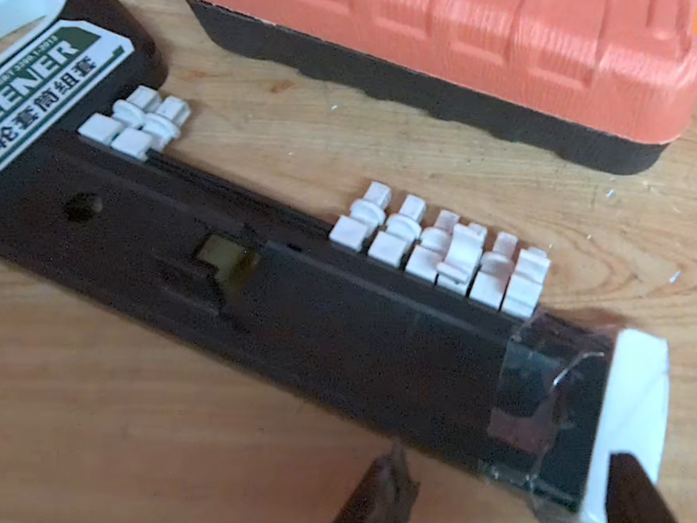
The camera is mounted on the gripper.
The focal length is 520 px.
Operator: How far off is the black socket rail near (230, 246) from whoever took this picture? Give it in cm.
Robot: I'd estimate 17.0cm.
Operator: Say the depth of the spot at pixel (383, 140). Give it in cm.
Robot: It's roughly 19.8cm from the lens.
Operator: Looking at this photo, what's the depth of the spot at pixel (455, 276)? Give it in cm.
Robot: 15.7cm.
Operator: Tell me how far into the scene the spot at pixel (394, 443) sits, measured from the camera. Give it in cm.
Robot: Roughly 14.7cm from the viewpoint.
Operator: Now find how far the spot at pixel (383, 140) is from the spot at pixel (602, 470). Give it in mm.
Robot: Around 126mm.
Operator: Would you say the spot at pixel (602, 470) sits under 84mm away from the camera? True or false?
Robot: False
